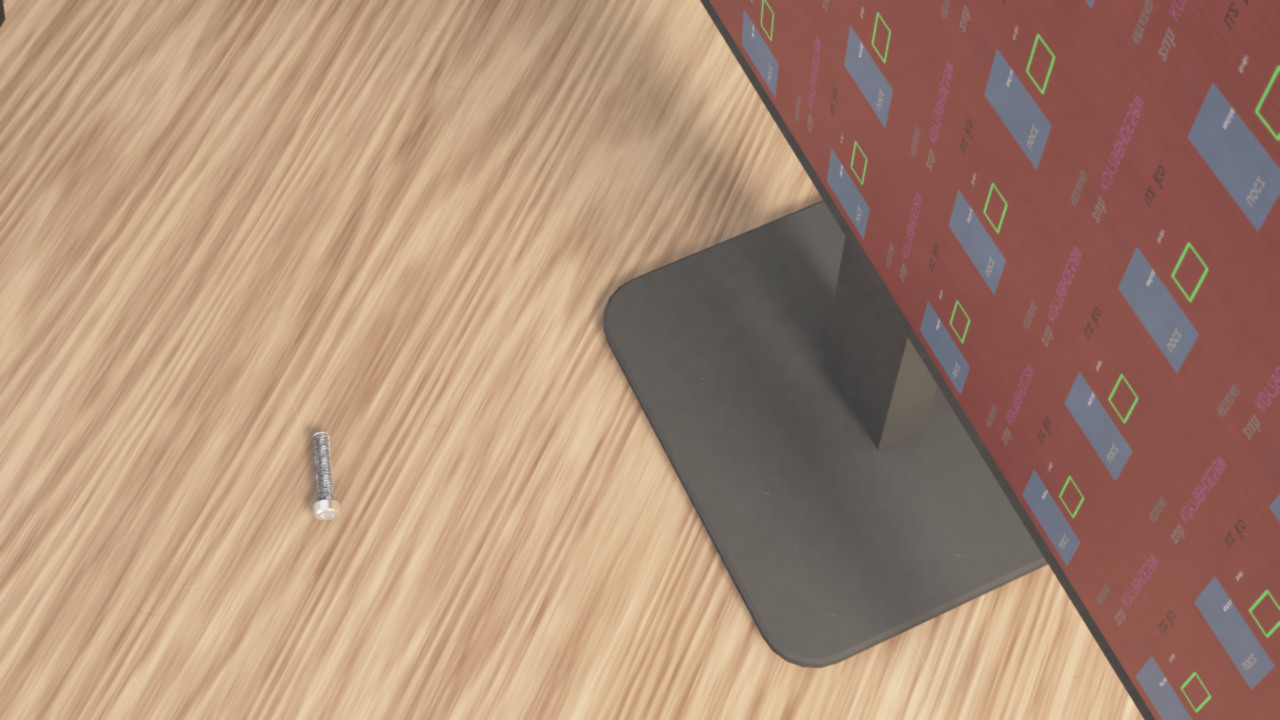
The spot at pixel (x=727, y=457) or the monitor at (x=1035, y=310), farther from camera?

the spot at pixel (x=727, y=457)

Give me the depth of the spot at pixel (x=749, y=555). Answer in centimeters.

around 81.8 cm

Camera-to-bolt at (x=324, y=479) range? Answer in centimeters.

around 83.8 cm

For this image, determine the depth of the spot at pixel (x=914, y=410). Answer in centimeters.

around 81.8 cm

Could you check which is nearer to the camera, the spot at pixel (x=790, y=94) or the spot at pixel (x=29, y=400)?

the spot at pixel (x=790, y=94)

